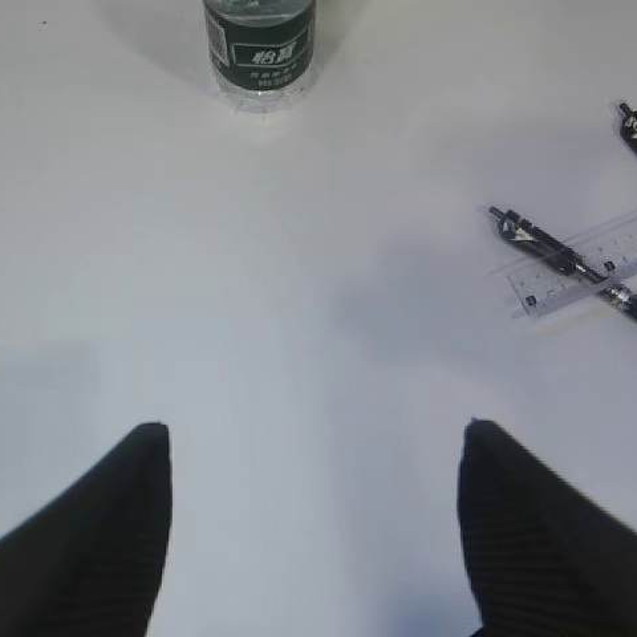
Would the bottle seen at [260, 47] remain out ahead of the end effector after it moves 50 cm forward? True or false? False.
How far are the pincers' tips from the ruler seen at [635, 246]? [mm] Looks like 331 mm.
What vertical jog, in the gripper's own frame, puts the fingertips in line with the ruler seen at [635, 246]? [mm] The TCP, moving up or down in the tool frame to center on the ruler seen at [635, 246], needs to go 37 mm down.
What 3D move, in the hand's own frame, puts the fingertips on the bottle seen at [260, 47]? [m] Move the gripper 0.025 m to the left, 0.072 m up and 0.254 m forward.
